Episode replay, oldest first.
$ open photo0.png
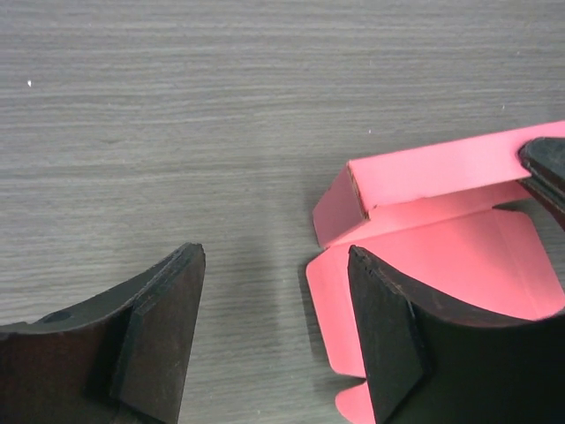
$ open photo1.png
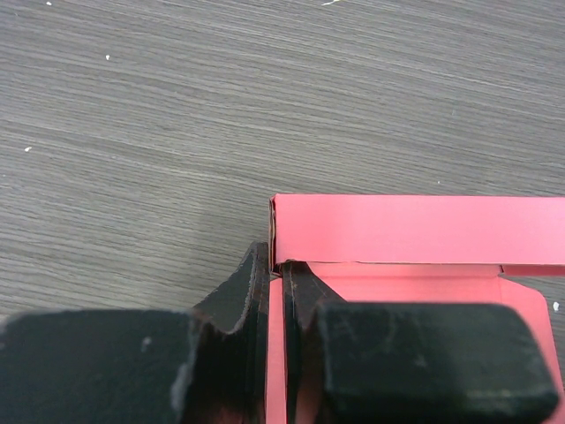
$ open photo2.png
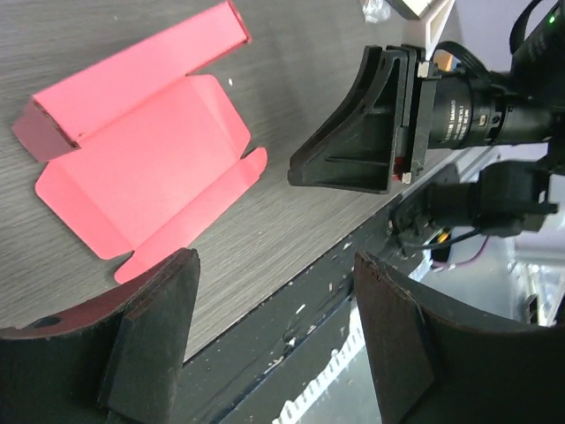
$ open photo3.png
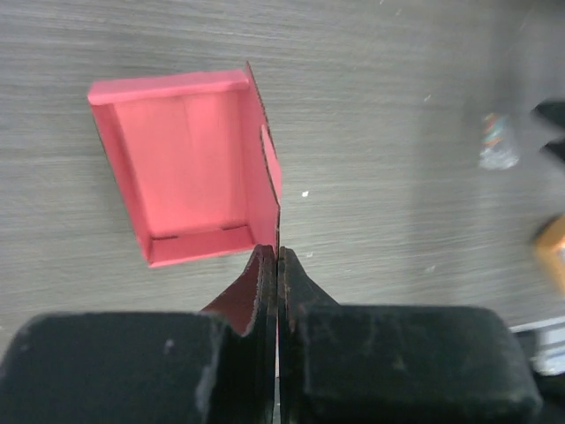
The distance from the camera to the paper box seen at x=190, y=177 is 0.24 m.
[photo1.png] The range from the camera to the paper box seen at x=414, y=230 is 0.11 m.
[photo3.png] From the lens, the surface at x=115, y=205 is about 0.28 m away.
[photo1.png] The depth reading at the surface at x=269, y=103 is 0.21 m.
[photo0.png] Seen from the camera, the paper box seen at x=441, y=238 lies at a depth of 0.22 m.
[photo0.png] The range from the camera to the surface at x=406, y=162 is 0.15 m.
